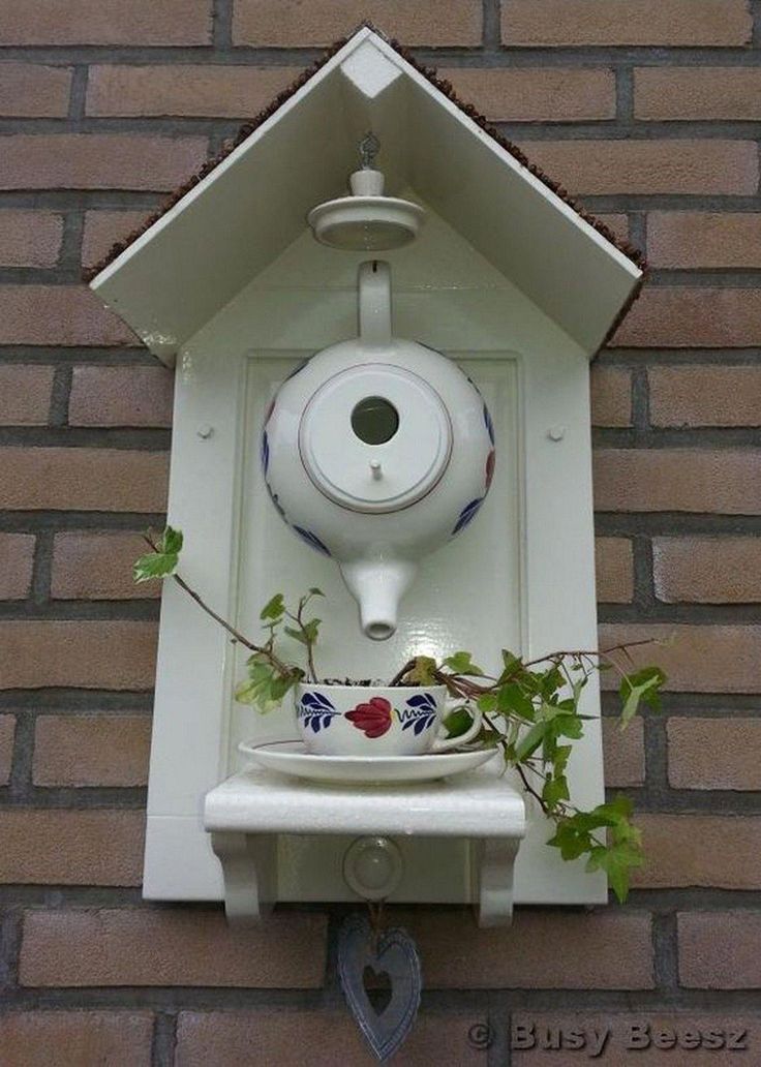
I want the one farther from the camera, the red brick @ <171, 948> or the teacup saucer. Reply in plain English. Given the red brick @ <171, 948> and the teacup saucer, the farther one from the lens is the red brick.
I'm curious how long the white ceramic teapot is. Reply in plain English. The length of the white ceramic teapot is about 9.5 inches.
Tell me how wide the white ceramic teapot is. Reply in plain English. The span of the white ceramic teapot from edge to edge is 5.8 inches.
